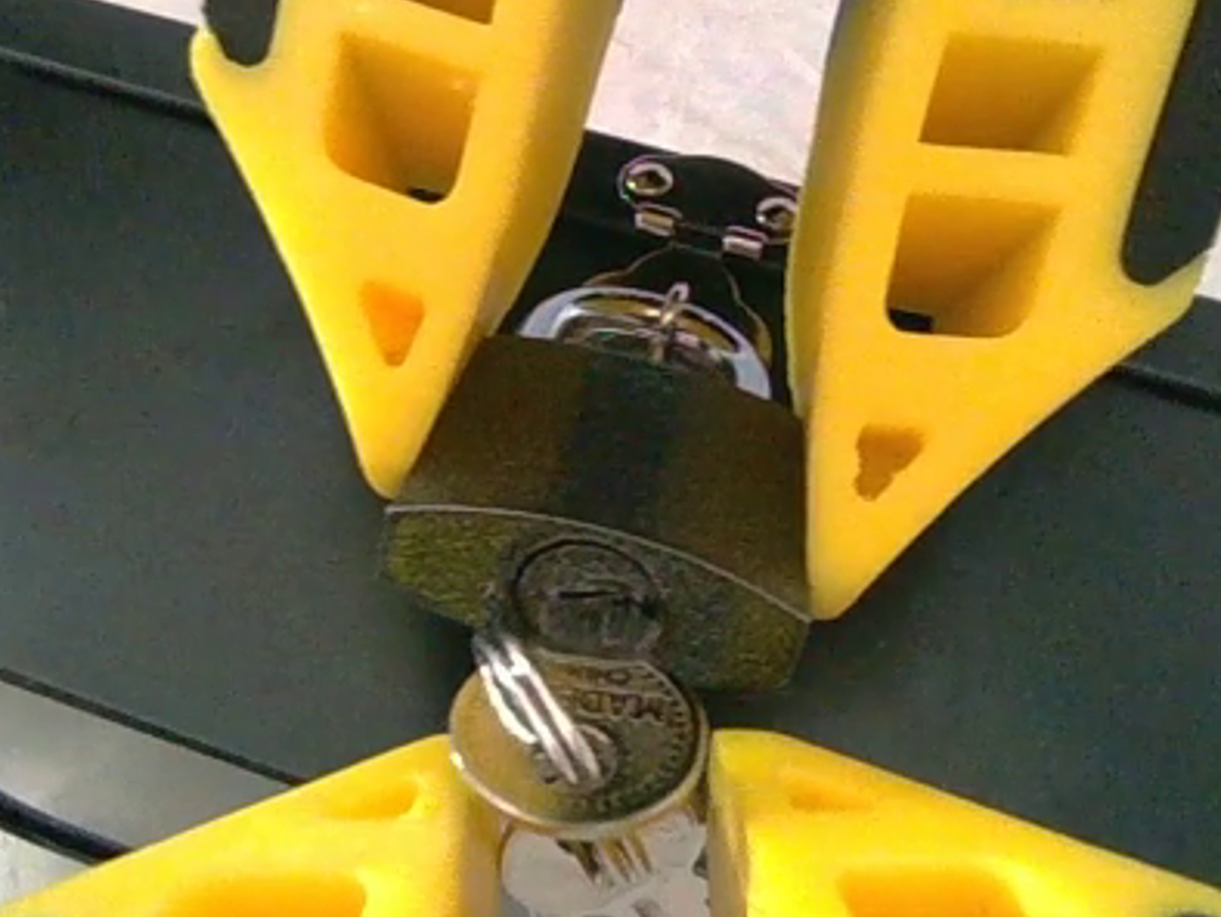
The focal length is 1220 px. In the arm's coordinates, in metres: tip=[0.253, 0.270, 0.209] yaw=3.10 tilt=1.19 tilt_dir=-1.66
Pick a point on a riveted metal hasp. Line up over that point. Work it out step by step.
Riveted metal hasp: pixel (708, 190)
Where the gripper would land: (603, 800)
Error right in the picture ≈ 0.016 m
Error up in the picture ≈ 0.083 m
Picture right, in the arm's axes = (cos(yaw), sin(yaw)) = (cos(3.10), sin(3.10)) = (-0.999, 0.042)
Picture up, in the arm's axes = (-sin(yaw), cos(yaw)) = (-0.042, -0.999)
Move = error right * picture right + error up * picture up = 0.016 * (-0.999, 0.042) + 0.083 * (-0.042, -0.999) = (-0.019, -0.082) m
Target = tip + move = (0.253, 0.270) + (-0.019, -0.082) = (0.234, 0.188) m
Length of the move = sqrt((-0.019)^2 + (-0.082)^2) = 0.084 m
Lined up to begin with (within 0.02 m)? 0.084 >= 0.02, so no
